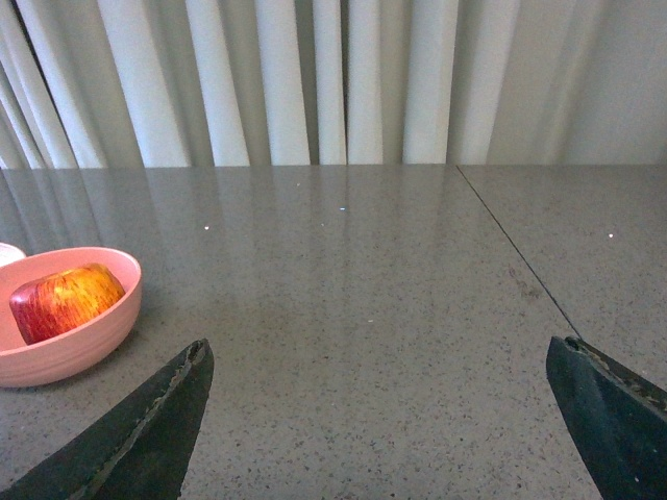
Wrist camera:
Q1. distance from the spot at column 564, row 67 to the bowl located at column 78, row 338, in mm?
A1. ~755mm

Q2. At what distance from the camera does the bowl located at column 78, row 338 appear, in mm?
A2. ~263mm

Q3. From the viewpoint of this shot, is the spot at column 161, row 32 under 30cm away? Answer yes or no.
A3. no

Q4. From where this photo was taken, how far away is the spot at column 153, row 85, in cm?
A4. ~65.4cm

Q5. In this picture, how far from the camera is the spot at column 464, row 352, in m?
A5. ~0.319m

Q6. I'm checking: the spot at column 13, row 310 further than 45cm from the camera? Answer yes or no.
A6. no

